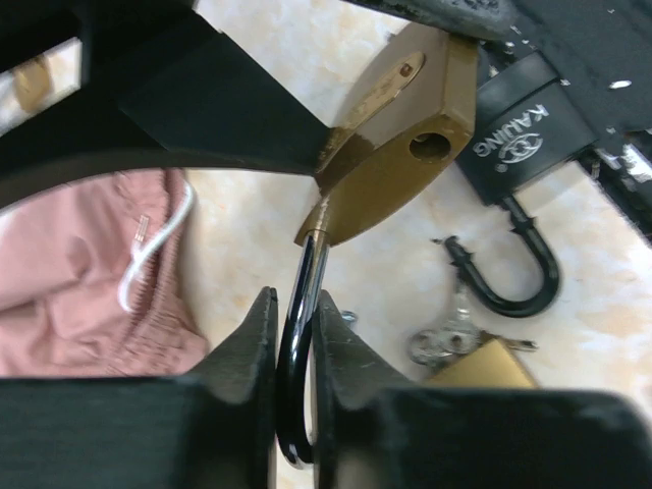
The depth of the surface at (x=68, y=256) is 34 centimeters.
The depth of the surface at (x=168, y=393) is 3 centimeters.
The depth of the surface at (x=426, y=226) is 24 centimeters.
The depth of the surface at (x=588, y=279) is 21 centimeters.
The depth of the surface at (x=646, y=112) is 19 centimeters.
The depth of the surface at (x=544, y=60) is 19 centimeters.
